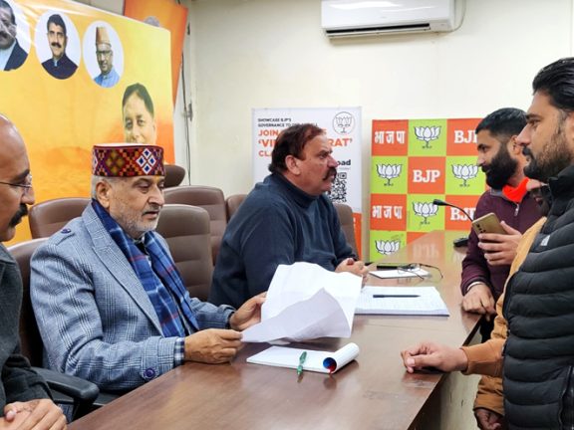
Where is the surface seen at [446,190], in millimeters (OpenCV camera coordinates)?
(1442, -220, 5556)

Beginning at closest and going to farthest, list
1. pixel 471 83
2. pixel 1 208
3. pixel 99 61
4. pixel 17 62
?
pixel 1 208 → pixel 17 62 → pixel 99 61 → pixel 471 83

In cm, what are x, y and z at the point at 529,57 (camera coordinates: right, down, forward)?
(217, -141, 552)

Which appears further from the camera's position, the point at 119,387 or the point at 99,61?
the point at 99,61

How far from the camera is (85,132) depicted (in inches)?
166

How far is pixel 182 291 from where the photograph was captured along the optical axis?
6.70ft

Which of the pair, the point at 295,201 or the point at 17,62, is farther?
the point at 17,62

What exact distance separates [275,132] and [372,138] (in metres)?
0.94

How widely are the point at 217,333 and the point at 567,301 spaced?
0.81 metres

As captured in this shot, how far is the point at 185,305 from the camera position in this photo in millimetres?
2017

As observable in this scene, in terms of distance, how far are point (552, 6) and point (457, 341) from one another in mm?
4715

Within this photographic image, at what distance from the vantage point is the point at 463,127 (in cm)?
550

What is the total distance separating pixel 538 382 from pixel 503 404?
30 centimetres

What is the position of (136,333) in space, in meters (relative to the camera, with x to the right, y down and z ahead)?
(-0.43, 0.34, 1.74)

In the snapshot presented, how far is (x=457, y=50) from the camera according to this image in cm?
574

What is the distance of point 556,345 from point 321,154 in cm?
157

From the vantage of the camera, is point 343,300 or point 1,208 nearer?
point 1,208

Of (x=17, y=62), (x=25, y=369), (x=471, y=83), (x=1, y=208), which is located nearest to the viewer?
(x=1, y=208)

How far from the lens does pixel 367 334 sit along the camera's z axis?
175 centimetres

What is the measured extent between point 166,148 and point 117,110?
822mm

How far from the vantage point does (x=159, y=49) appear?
5.05 m

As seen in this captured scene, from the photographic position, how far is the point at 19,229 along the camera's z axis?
11.5ft

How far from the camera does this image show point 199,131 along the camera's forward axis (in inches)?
264
